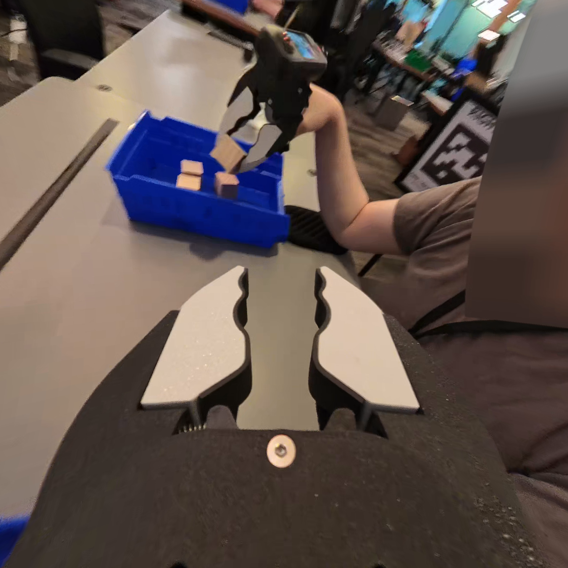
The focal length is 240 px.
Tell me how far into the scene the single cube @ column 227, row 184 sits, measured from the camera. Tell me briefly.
About 50.7 cm.
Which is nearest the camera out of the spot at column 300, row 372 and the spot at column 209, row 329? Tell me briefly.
It looks like the spot at column 209, row 329 is nearer.
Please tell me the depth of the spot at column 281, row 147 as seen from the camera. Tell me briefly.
Around 35.1 cm.
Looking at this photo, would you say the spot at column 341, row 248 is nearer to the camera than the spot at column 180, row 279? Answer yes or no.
No.
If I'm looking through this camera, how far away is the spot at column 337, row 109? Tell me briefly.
The camera is 37.5 cm from the spot at column 337, row 109.
